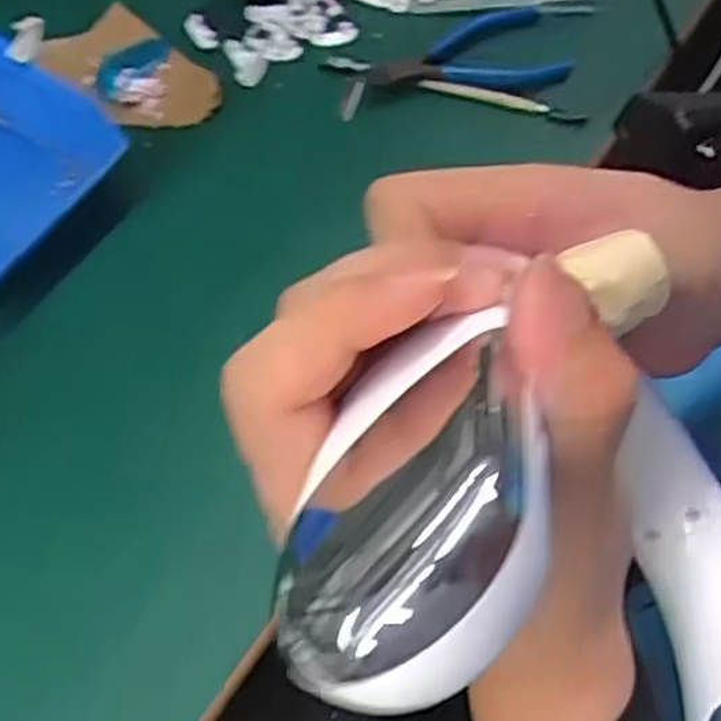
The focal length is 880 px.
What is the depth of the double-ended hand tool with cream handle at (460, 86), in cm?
48.5
